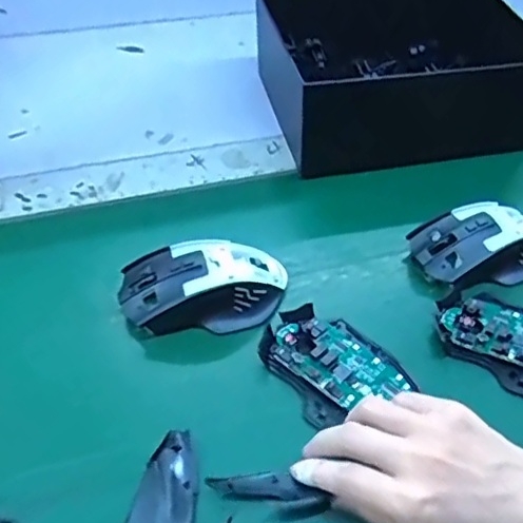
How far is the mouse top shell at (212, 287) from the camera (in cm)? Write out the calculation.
Opposite edges: (119, 288), (287, 286)
Physical size ~ 11.8 cm
Apparent size = sqrt((287 - 119)**2 + (288 - 286)**2) = 168 px
Focal length ~ 600 px
Depth = focal length * physical size / apparent size = 600 * 11.8 / 168 = 42.1 cm
